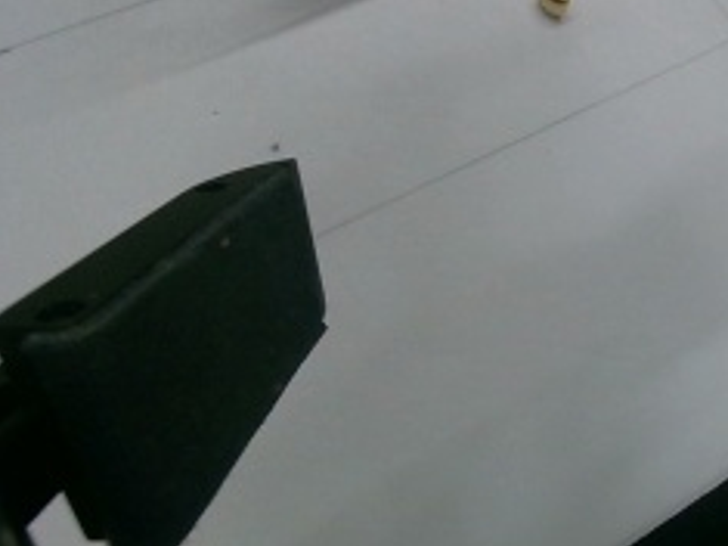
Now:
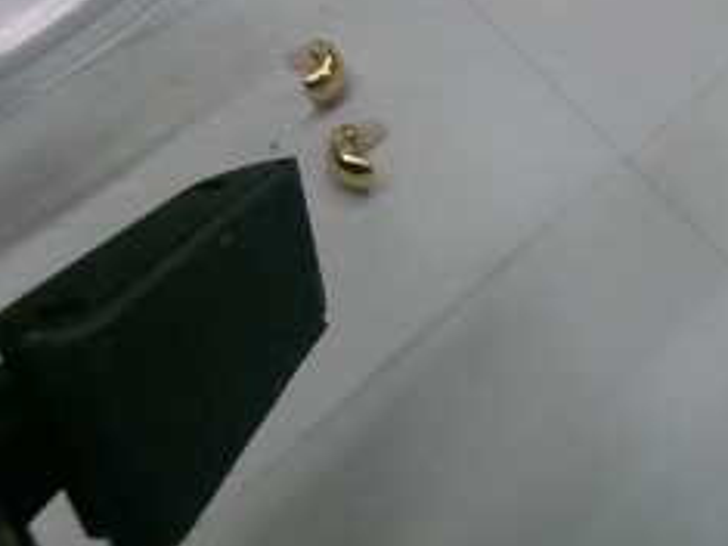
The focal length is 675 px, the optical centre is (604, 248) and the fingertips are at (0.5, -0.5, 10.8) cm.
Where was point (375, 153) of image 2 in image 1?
out of view
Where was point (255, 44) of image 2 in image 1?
out of view
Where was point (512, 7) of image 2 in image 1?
out of view
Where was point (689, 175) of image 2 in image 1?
out of view
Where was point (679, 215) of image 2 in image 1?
out of view
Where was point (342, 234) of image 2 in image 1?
[538, 41]
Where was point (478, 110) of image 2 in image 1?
out of view
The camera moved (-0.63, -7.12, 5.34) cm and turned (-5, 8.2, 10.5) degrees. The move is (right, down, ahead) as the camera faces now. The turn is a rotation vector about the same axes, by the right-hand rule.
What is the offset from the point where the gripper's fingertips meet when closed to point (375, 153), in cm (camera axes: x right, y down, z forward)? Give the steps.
In image 1: out of view, so can't triangulate
Estimated depth ≈ 15.1 cm
Right of the camera = (x - centre x) * depth / focal length = (375 - 604) * 15.1 / 675 = -5.1 cm
Down from the camera = (y - centre y) * depth / focal length = (153 - 248) * 15.1 / 675 = -2.1 cm
Offset = (right, down, depth) - fingertips = (-5.1, -2.1, 15.1) - (0.5, -0.5, 10.8) = (-5.6, -1.6, 4.3) cm
Between the fingers? no
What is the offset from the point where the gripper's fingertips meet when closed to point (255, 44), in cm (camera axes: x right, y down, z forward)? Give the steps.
In image 1: out of view, so can't triangulate
Estimated depth ≈ 15.4 cm
Right of the camera = (x - centre x) * depth / focal length = (255 - 604) * 15.4 / 675 = -8.0 cm
Down from the camera = (y - centre y) * depth / focal length = (44 - 248) * 15.4 / 675 = -4.7 cm
Offset = (right, down, depth) - fingertips = (-8.0, -4.7, 15.4) - (0.5, -0.5, 10.8) = (-8.5, -4.2, 4.6) cm
Between the fingers? no
